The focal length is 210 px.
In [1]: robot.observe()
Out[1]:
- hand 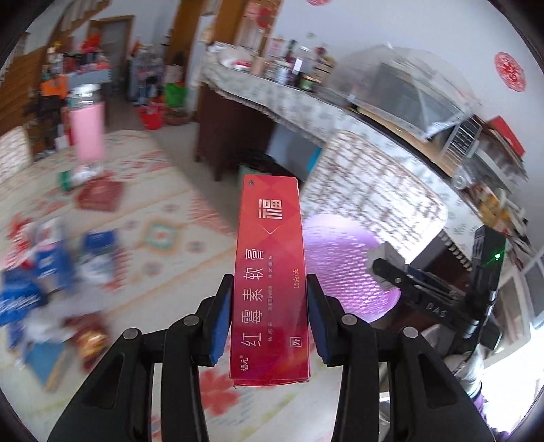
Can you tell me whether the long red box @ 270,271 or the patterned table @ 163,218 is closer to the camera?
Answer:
the long red box
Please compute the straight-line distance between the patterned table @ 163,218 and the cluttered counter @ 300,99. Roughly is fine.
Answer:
87 centimetres
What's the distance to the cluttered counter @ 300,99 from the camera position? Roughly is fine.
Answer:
86 centimetres
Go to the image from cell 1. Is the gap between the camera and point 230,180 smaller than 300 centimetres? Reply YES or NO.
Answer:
YES
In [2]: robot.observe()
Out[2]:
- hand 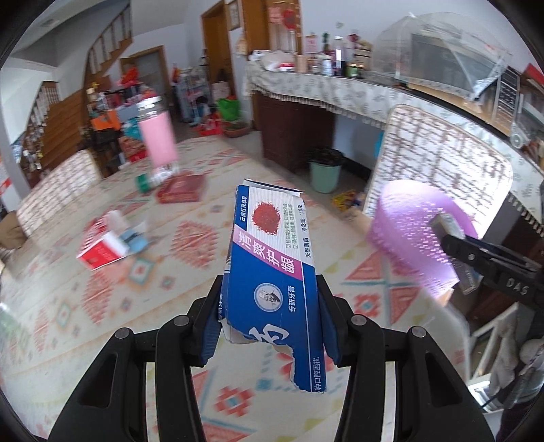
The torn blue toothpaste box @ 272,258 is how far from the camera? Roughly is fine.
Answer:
11 centimetres
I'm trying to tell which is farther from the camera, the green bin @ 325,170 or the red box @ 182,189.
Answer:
the green bin
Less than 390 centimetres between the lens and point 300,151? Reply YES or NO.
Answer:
YES
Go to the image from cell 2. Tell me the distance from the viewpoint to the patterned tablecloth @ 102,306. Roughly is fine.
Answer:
21 centimetres
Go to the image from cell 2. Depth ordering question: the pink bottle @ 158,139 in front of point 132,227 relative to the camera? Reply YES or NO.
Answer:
NO
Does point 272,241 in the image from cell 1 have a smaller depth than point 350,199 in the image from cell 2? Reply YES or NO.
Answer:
YES
